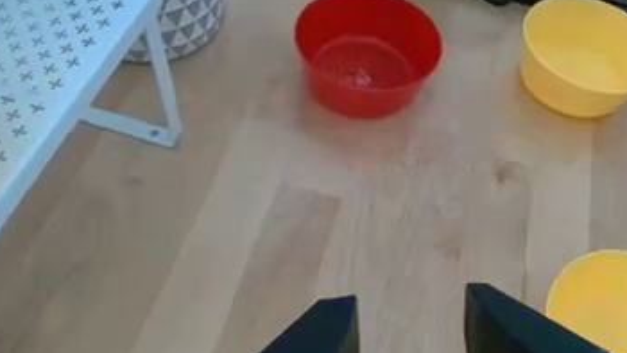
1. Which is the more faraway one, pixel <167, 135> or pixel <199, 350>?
Pixel <167, 135>.
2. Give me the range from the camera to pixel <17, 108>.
0.288 m or so.
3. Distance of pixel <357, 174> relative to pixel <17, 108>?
The distance is about 0.236 m.
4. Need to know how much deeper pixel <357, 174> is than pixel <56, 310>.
About 0.073 m.
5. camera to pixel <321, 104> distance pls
The camera is 0.479 m from pixel <321, 104>.
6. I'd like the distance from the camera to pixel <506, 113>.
That's 0.489 m.
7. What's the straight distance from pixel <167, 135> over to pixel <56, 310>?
Close to 0.149 m.
